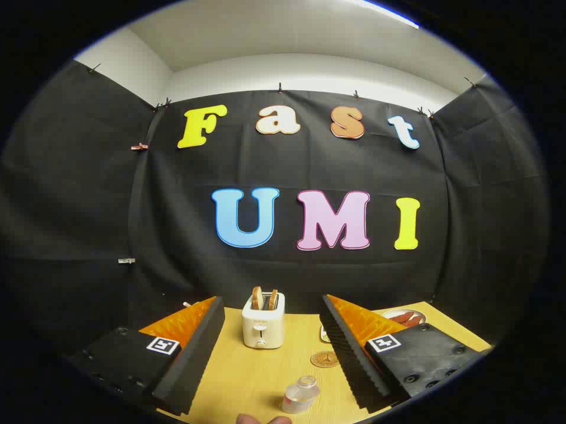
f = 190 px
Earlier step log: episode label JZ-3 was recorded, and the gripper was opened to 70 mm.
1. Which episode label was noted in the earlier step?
The episode label noted was JZ-3.
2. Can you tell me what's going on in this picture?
A fisheye view shows two black and orange gripper fingers over a wooden table with a white toaster and a few other items, in front of a black curtain decorated with colourful letters.
3. I want the one farther from the camera, point (117, 244) or the coaster at (324, 358).
Point (117, 244) is more distant.
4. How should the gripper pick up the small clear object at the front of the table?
Close the jaws gently around its sides and keep it upright as it is lifted.
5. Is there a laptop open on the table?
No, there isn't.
